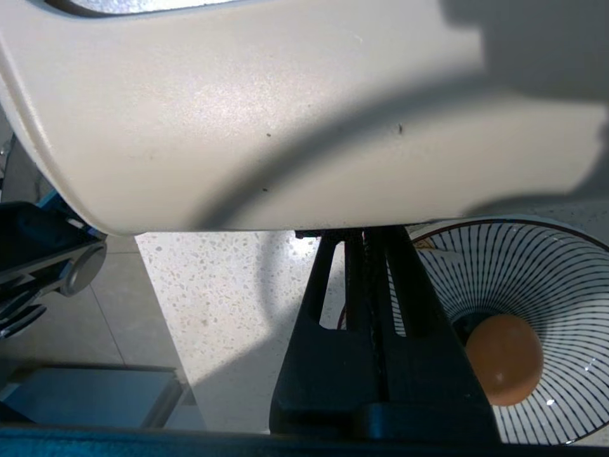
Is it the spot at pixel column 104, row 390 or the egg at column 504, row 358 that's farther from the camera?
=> the spot at pixel column 104, row 390
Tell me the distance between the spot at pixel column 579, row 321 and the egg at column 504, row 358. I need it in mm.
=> approx. 54 mm
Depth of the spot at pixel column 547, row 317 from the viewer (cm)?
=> approx. 22.4 cm
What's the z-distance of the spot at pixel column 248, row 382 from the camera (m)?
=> approx. 0.338 m
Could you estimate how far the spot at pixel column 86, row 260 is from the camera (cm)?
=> approx. 81.6 cm
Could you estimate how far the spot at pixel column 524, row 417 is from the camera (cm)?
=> approx. 25.1 cm
